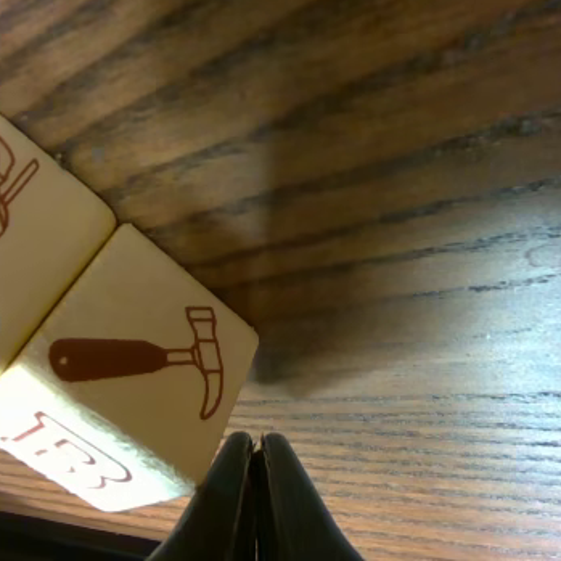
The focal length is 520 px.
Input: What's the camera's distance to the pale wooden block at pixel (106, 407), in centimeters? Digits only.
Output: 7.1
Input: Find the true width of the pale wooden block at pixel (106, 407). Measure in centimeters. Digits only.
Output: 3.1
